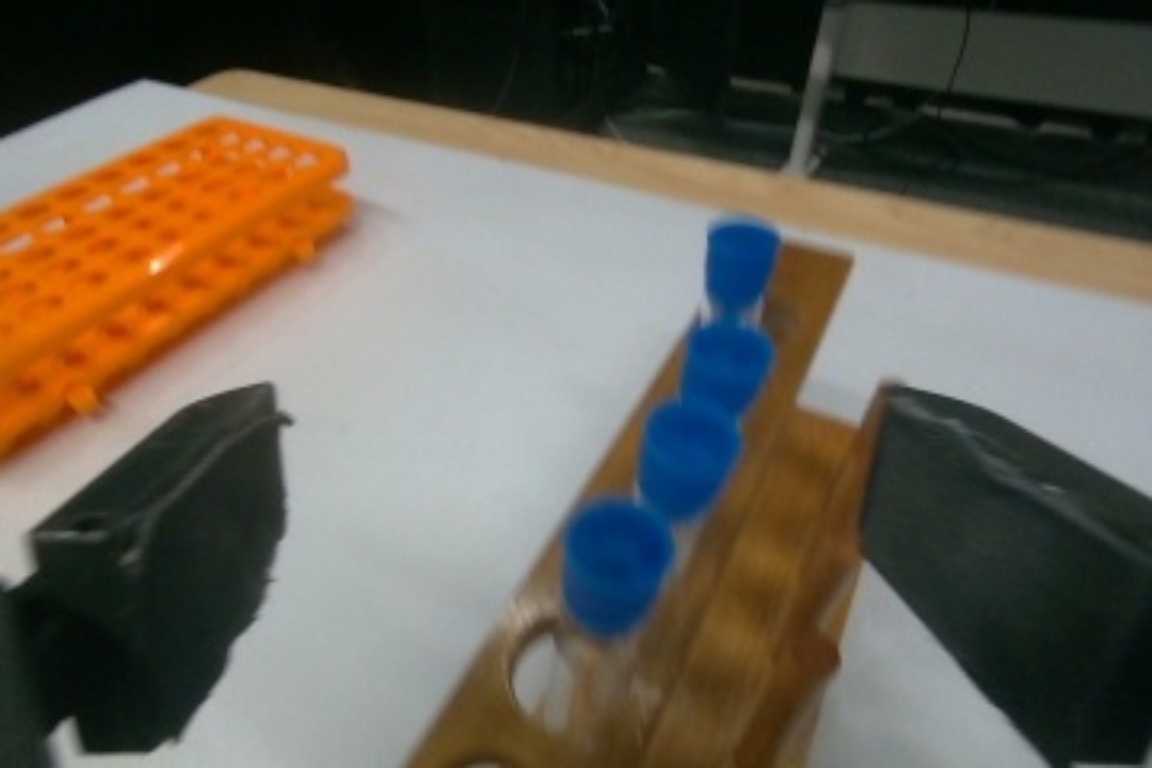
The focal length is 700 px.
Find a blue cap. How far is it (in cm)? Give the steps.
Pixel: (619, 539)
Edge pixels: (583, 629), (636, 505)
Apparent size = sqrt((636 - 583)^2 + (629 - 505)^2) = 135 px
Physical size ≈ 2.1 cm
Depth = focal length * physical size / apparent size = 700 * 2.1 / 135 = 10.9 cm
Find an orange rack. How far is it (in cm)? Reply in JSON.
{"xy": [52, 296], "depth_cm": 30.3}
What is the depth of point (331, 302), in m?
0.37
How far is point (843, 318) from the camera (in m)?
0.33
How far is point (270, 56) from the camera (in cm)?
157.0
